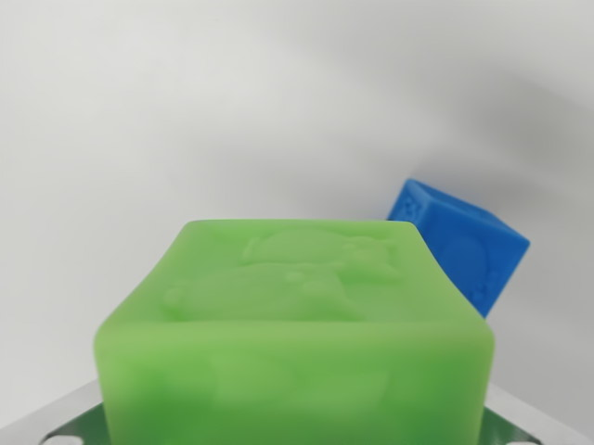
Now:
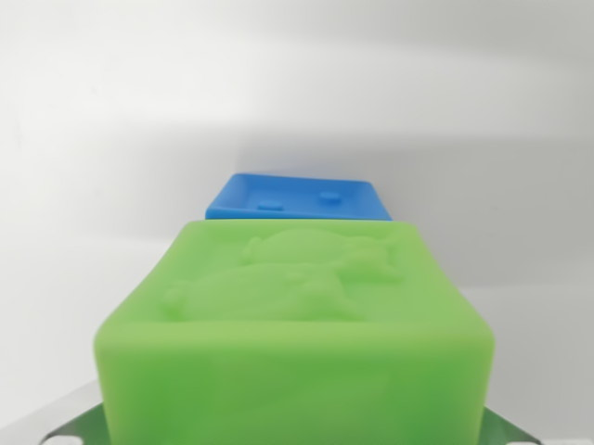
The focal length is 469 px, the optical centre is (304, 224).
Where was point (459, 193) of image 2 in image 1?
[539, 239]
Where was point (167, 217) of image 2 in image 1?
[354, 190]
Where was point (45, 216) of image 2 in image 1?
[276, 162]
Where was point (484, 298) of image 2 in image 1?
[527, 310]
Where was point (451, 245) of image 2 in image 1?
[521, 270]
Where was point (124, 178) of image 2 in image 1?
[339, 156]
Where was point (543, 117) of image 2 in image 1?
out of view
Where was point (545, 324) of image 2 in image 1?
[556, 339]
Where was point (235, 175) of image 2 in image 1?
[410, 179]
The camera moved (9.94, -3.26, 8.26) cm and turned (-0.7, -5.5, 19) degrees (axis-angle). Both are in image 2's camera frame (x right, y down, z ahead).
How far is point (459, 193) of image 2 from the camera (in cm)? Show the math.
In image 1: (539, 239)
Lens distortion: small
Corrected for the turn = (539, 239) rotated by (0.7, 5.5, -19) degrees = (588, 145)
Disparity in x = 588 − 459 = 129 px
Pixels from centre = 588 − 304 = 284 px
Depth = (focal length × move right − pixels from centre × move ahead) ÷ disparity = (469 × 9.94 − 284 × 8.26) ÷ 129 = (4661.86 − 2345.84) ÷ 129 = 2316.02 ÷ 129 = 18.0 cm
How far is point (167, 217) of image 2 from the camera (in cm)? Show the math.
In image 1: (354, 190)
Lens distortion: small
Corrected for the turn = (354, 190) rotated by (0.7, 5.5, -19) degrees = (384, 162)
Disparity in x = 384 − 167 = 217 px
Pixels from centre = 384 − 304 = 80 px
Depth = (focal length × move right − pixels from centre × move ahead) ÷ disparity = (469 × 9.94 − 80 × 8.26) ÷ 217 = (4661.86 − 660.8) ÷ 217 = 4001.06 ÷ 217 = 18.4 cm
